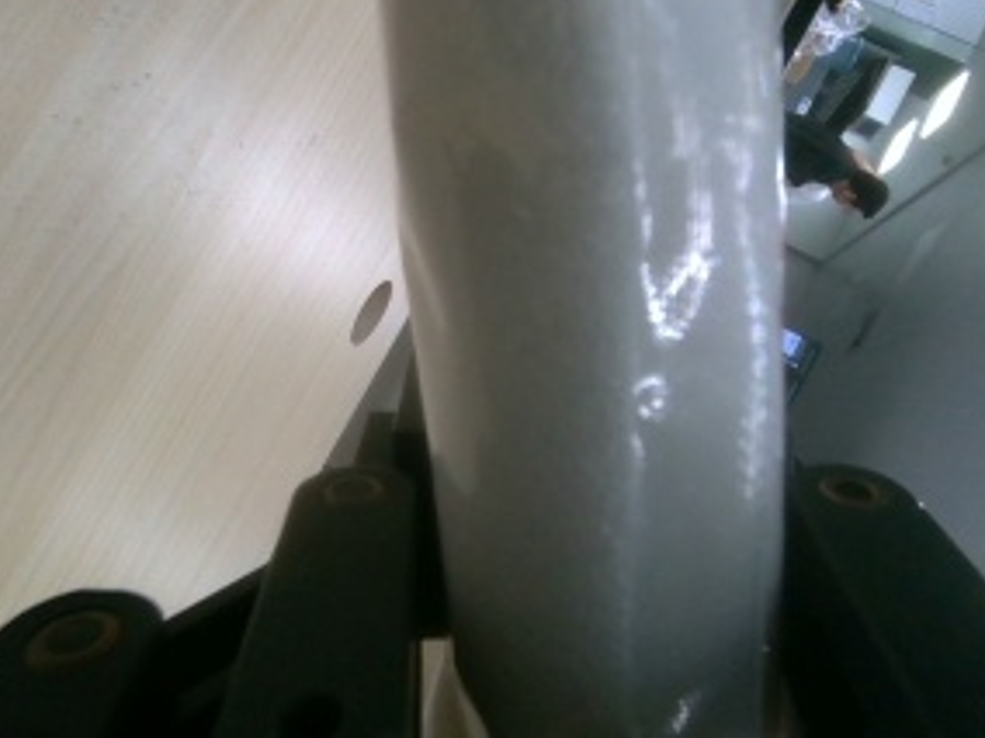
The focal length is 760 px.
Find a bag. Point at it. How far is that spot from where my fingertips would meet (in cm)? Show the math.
Where the fingertips would meet: pixel (547, 366), depth ≈ 11.2 cm
Bag: pixel (587, 285), depth ≈ 5.9 cm
Forward = object depth − fingertip depth = 5.9 − 11.2 = -5.3 cm
Right of the fingertips ≈ -0.1 cm
Down from the fingertips ≈ -0.9 cm
Straight-line distance = √(forward² + right² + down²) = √((-5.3)² + (-0.1)² + (-0.9)²) = 5.4 cm
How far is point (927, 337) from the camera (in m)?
3.468
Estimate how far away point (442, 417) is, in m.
0.067
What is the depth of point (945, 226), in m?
3.485
